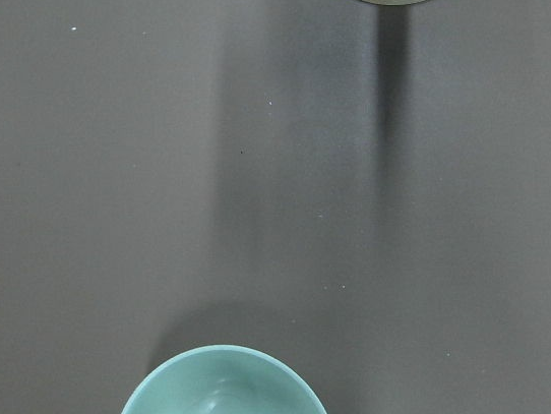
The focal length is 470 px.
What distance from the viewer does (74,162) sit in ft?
1.239

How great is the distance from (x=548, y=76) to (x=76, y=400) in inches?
16.45

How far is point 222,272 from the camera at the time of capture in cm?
34.6

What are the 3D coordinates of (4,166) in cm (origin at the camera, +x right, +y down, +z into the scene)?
(-22.0, -3.3, 38.5)

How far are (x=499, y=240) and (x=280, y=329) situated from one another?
16.6cm

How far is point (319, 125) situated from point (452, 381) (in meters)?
0.204

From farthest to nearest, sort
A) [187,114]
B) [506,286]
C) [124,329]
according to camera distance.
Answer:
1. [187,114]
2. [124,329]
3. [506,286]

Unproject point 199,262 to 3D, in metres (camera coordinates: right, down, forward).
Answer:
(-0.056, 0.042, 0.350)

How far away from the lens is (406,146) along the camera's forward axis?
0.346 m

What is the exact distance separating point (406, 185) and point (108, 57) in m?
0.261

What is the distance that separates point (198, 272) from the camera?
1.143ft

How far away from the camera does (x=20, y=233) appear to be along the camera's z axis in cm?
37.2

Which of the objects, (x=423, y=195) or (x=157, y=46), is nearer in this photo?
(x=423, y=195)

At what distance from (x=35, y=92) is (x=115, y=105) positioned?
0.238 ft

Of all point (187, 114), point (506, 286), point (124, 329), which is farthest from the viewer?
point (187, 114)

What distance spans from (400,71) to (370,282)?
0.160 metres

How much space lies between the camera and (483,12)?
358 mm

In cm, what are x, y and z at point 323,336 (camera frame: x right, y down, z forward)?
(3.4, 9.1, 32.9)

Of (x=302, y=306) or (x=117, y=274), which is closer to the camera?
(x=302, y=306)

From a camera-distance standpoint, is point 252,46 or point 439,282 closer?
point 439,282

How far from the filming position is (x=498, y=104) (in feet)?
1.126

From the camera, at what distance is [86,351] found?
0.347 meters

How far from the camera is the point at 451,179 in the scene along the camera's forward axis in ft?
1.108
